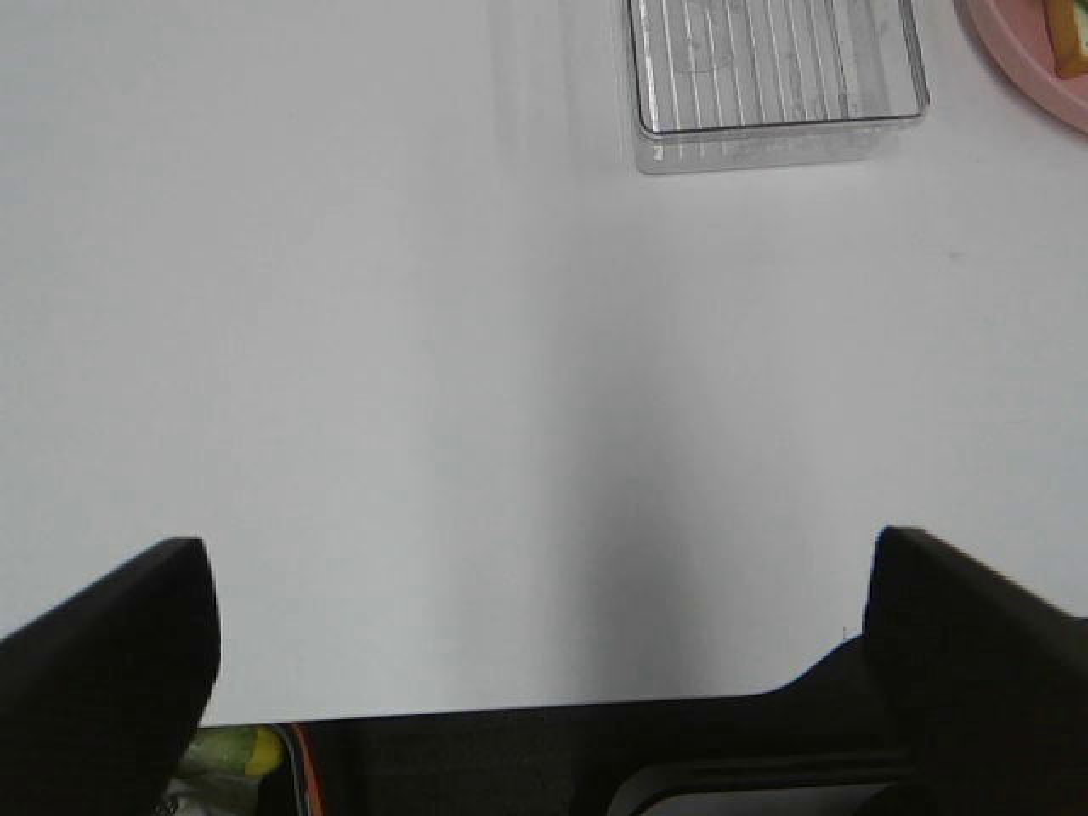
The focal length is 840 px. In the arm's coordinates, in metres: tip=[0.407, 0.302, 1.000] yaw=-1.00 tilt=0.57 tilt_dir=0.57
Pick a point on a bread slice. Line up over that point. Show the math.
Bread slice: pixel (1075, 33)
Where the gripper would land: (524, 562)
Gap right in the picture ≈ 0.269 m
Gap up in the picture ≈ 0.263 m
Picture right, in the arm's axes = (cos(yaw), sin(yaw)) = (cos(-1.00), sin(-1.00)) = (0.540, -0.841)
Picture up, in the arm's axes = (-sin(yaw), cos(yaw)) = (0.841, 0.540)
Move = gap right × picture right + gap up × picture up = 0.269 × (0.540, -0.841) + 0.263 × (0.841, 0.540) = (0.366, -0.084) m
New position = tip + move = (0.407, 0.302) + (0.366, -0.084) = (0.773, 0.218) m
Distance to move = √(0.366² + (-0.084)²) = 0.376 m
Lined up before moving (within 0.02 m)? 0.376 ≥ 0.02, so no
